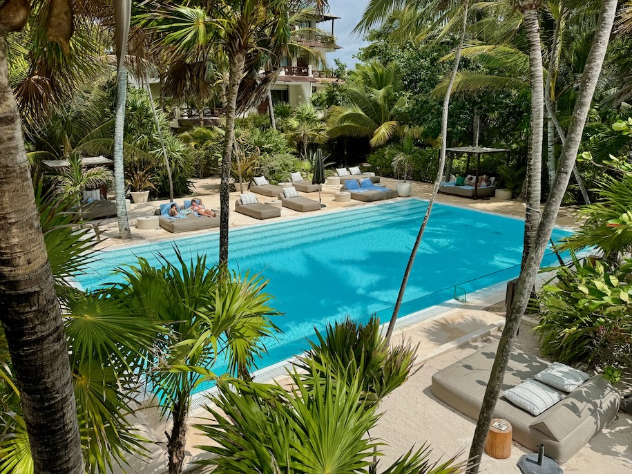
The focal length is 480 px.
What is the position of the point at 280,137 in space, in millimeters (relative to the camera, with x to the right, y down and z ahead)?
(-1734, -4904, 23341)

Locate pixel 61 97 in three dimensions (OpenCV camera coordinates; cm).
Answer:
(-258, -142, 479)

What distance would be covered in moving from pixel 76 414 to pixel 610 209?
6.53 meters

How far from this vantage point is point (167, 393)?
375 centimetres

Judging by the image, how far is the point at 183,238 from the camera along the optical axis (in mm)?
14254

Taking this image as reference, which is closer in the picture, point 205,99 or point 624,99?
point 205,99

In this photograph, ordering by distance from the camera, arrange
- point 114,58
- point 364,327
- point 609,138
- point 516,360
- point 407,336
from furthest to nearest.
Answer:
point 114,58 > point 609,138 > point 407,336 > point 516,360 > point 364,327

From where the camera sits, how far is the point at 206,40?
6.57m

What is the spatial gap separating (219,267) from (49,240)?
5.70 feet

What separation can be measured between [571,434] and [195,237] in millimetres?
11428

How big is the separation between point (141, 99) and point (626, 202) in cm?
1675

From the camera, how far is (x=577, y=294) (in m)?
5.42

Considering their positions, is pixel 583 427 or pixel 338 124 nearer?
pixel 583 427

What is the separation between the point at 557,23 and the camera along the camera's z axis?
35.0 ft

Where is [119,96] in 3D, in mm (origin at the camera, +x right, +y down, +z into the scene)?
(-5265, -3772, 12700)

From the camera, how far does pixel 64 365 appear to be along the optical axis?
7.33 ft

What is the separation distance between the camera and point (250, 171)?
21.5 meters

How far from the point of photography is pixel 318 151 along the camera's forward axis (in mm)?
20643

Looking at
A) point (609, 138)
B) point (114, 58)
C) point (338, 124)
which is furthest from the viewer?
point (338, 124)

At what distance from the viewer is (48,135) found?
1722cm

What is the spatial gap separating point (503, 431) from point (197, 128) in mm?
20919

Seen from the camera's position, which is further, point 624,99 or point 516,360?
point 624,99

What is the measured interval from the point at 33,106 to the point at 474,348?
7050 mm
